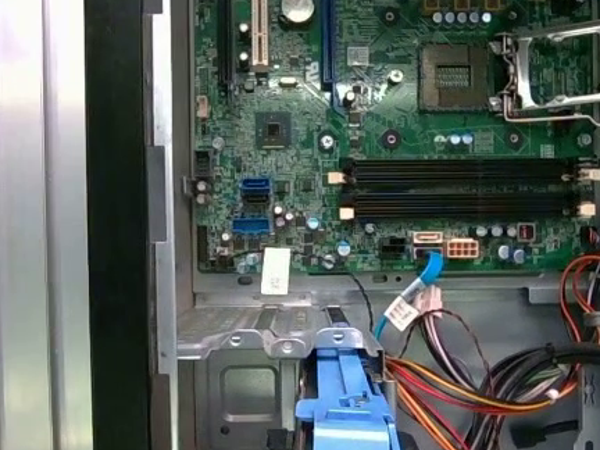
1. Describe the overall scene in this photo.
The photo looks into an open desktop computer case. A green circuit board with an open processor socket and black memory slots fills the upper part, while a blue plastic bracket and bundles of colorful wires sit below it. A black strip and a shiny metallic surface run down the left side.
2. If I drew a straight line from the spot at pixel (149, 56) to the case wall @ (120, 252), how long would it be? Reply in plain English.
About 6.5 cm apart.
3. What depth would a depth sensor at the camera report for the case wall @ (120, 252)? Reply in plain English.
Somewhere near 17.8 cm.
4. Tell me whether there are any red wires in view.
Yes, there are red wires at the lower right.
